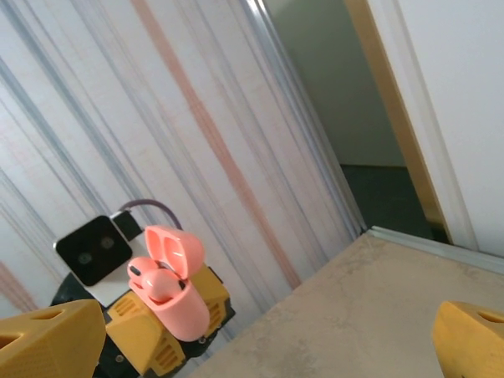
Q1. Pushing the lid located at x=173, y=247 from its left side in the image, would it travel toward the middle or the edge of the photo?
A1. The middle

Q2. To hide the salmon-pink earbud located at x=160, y=283, which half of the photo should you cover, the right or left?
A2. Left

